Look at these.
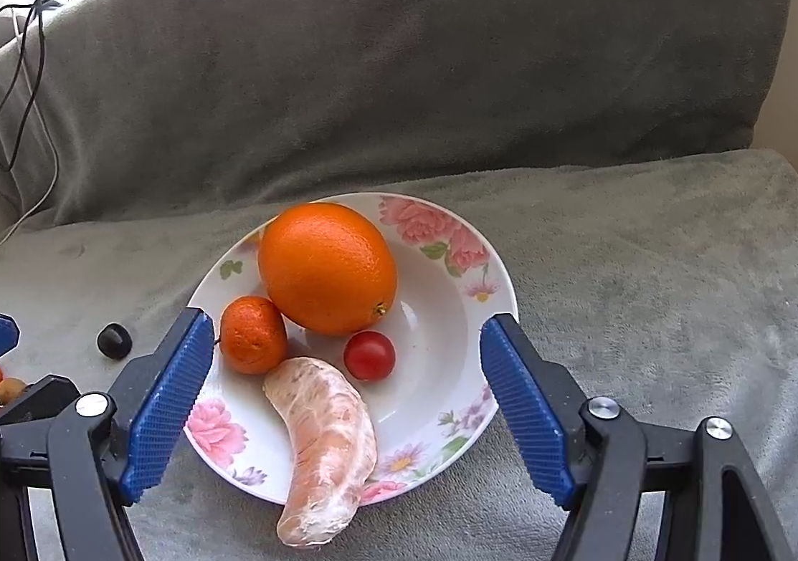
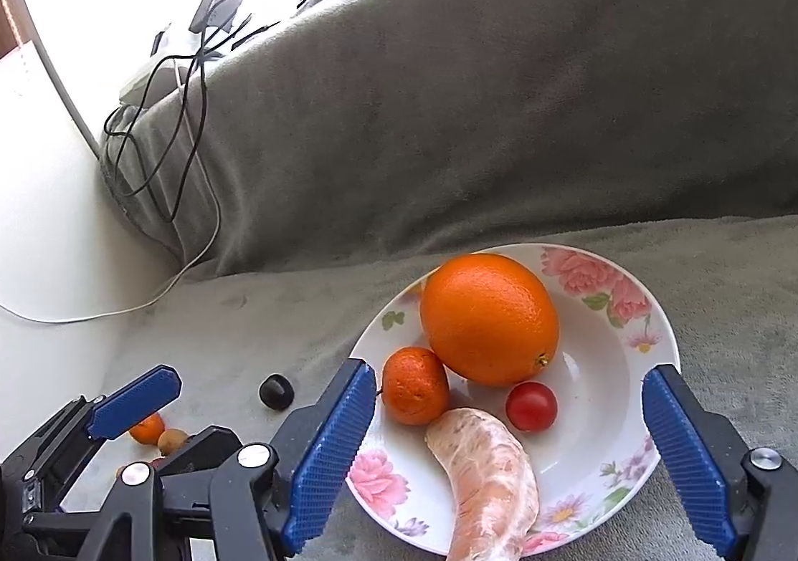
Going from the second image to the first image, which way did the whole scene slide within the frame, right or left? left
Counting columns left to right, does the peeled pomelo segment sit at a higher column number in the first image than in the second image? no
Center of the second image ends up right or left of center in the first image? left
